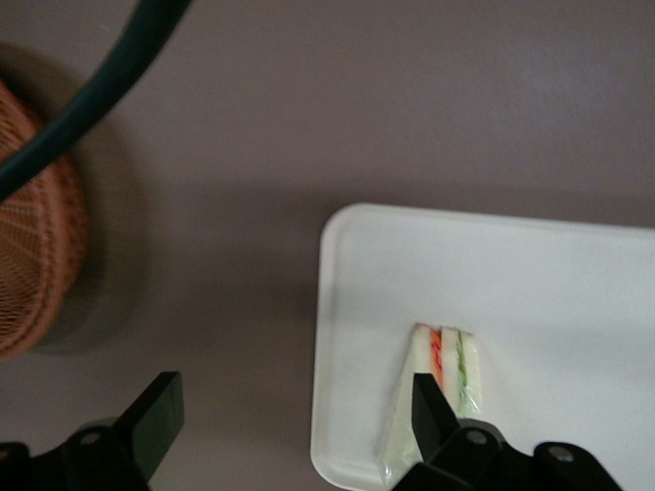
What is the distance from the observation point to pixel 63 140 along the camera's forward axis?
13.6 centimetres

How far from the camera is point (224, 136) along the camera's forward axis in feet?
1.038

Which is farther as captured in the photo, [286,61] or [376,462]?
[376,462]

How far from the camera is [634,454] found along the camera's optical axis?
31.2 cm

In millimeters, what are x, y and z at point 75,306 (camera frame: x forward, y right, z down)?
(393, -254, 55)

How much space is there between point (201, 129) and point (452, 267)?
0.746 ft

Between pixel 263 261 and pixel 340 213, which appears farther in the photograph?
pixel 263 261

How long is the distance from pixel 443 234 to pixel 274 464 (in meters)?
0.282

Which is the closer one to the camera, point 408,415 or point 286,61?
point 286,61

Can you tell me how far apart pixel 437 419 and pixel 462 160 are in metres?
0.215

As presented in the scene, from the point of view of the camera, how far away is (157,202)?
34.4cm

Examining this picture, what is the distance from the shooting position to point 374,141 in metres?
0.294

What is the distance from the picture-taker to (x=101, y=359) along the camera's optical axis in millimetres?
405

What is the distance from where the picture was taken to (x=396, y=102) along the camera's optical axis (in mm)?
283

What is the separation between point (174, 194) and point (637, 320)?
373mm

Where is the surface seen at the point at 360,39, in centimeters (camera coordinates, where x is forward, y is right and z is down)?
(27.8, 2.1, -14.9)

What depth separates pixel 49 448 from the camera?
1.500 feet

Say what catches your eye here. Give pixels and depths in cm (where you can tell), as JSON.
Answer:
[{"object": "basket", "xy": [36, 247]}, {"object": "tray", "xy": [573, 297], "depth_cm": 29.1}, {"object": "sandwich", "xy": [450, 366], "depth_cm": 31.2}]
